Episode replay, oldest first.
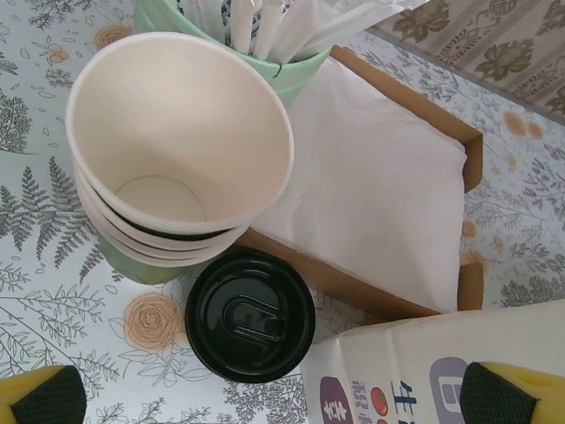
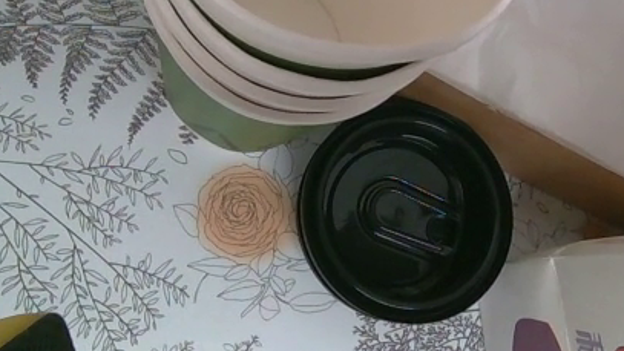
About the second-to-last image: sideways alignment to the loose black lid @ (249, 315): 13 millimeters to the left
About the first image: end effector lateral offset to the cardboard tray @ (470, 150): 207 millimeters to the right
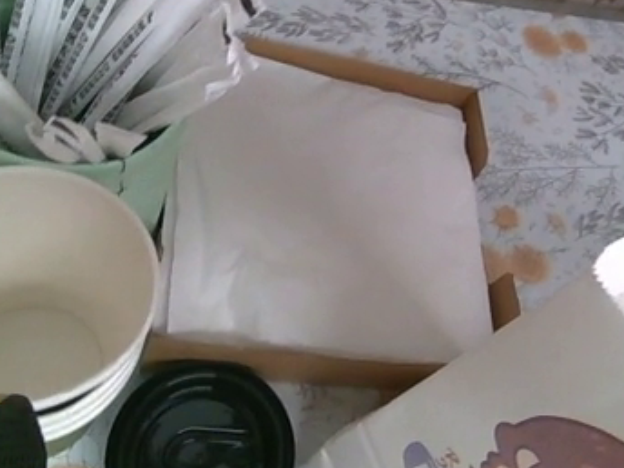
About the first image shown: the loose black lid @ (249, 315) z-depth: 281 millimeters
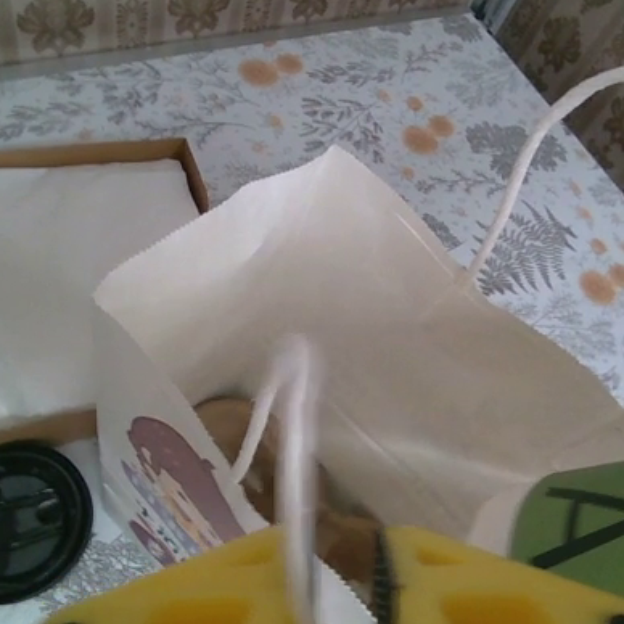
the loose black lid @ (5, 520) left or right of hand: left
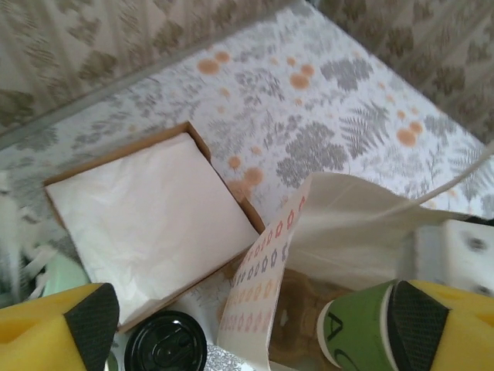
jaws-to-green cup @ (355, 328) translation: 76 millimeters to the right; 118 millimeters down; 82 millimeters forward
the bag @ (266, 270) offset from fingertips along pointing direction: 101 millimeters
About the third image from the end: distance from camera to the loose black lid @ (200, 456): 355 millimeters
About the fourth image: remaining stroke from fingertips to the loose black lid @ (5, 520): 212 millimeters
